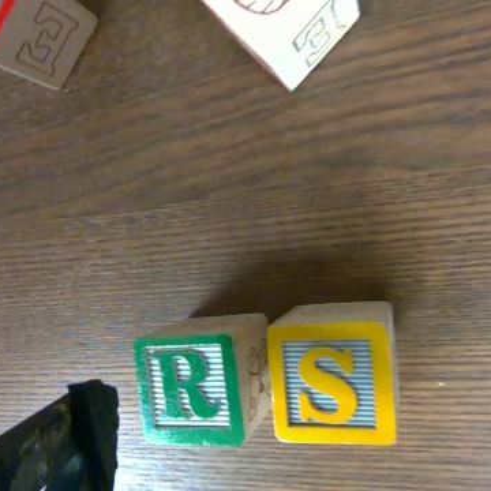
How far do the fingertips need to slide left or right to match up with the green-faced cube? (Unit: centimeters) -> left by 2.4 centimetres
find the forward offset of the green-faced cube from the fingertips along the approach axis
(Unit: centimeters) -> 2.1 centimetres
